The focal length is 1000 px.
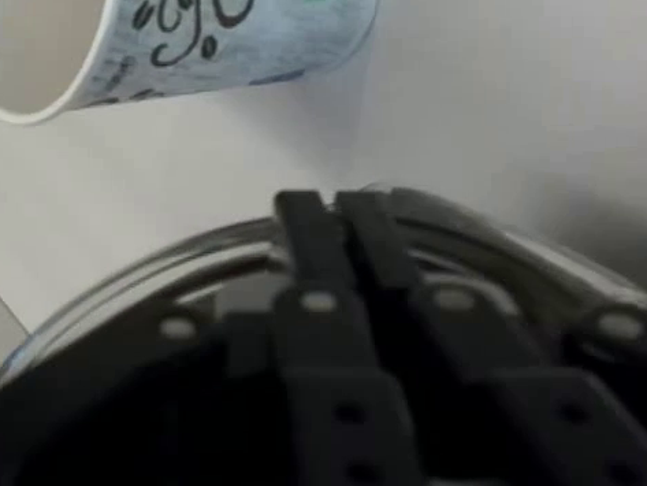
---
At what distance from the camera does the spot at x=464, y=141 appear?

12.0 inches.

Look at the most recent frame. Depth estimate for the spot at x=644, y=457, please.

3.9 inches.

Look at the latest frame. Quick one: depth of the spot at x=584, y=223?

11.2 inches.

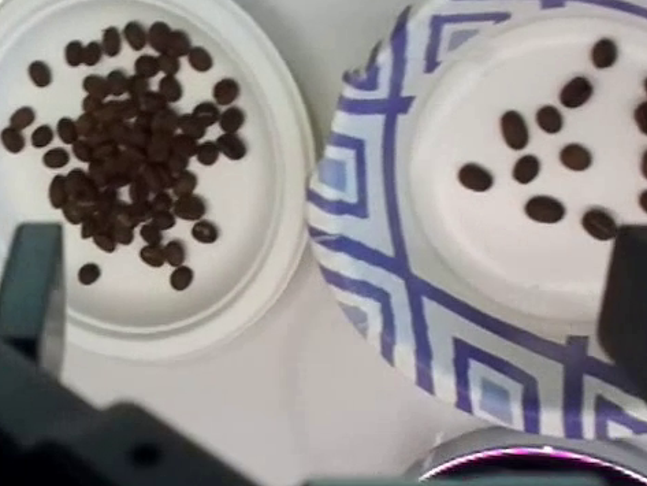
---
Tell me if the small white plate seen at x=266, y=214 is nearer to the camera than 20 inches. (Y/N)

Y.

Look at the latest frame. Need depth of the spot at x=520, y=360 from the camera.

13.2 inches.

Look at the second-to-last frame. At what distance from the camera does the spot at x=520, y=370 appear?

4.4 inches.

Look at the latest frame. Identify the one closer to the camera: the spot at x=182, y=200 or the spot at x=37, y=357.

The spot at x=37, y=357.

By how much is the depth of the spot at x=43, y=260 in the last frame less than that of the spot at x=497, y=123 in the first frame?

6.3 inches.

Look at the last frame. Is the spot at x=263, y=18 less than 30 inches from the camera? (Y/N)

Y.

